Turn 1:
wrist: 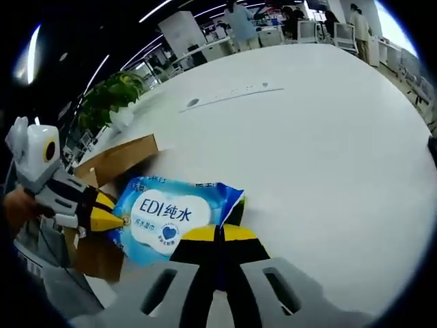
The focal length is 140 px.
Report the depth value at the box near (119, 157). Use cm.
19.6
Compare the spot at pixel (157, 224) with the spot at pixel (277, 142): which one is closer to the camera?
spot at pixel (157, 224)
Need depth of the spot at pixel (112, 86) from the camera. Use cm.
41.9
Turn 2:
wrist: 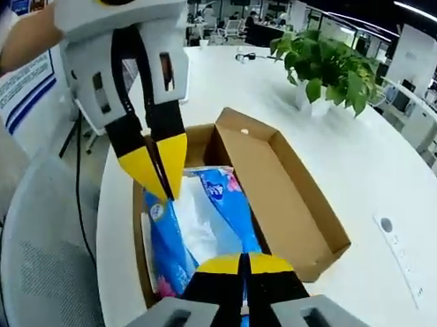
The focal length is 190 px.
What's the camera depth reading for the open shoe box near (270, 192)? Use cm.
28.3
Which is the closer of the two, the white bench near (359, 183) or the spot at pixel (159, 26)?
spot at pixel (159, 26)
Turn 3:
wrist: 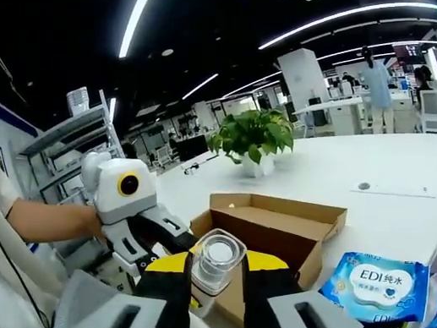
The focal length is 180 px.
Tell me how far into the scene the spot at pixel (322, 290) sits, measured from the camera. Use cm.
16.0
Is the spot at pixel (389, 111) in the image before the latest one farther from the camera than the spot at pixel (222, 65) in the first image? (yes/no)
yes
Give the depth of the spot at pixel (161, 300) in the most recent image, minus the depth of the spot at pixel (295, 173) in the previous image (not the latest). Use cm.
-30.1
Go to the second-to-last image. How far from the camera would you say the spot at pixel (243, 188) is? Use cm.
25.1
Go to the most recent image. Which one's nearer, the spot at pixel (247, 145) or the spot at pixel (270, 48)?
spot at pixel (247, 145)
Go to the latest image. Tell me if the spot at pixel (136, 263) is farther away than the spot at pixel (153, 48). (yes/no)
no
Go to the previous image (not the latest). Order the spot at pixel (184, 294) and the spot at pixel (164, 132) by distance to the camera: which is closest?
spot at pixel (184, 294)
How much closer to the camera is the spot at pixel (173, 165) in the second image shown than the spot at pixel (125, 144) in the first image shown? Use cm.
20.2
